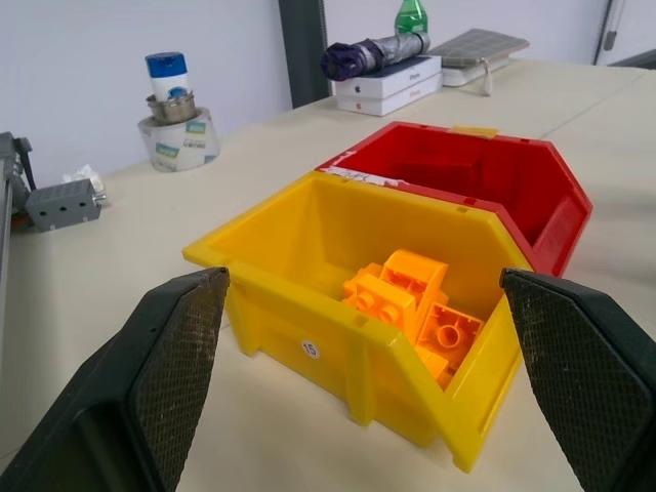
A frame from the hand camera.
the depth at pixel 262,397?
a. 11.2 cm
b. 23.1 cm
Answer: b.
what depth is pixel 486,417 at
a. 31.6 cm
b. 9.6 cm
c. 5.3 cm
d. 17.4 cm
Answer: d.
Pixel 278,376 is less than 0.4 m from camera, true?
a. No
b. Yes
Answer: b.
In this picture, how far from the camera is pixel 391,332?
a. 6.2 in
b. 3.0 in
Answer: a.
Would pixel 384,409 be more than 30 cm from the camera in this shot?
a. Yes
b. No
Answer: b.
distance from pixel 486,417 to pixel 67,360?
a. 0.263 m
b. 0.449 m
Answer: a.
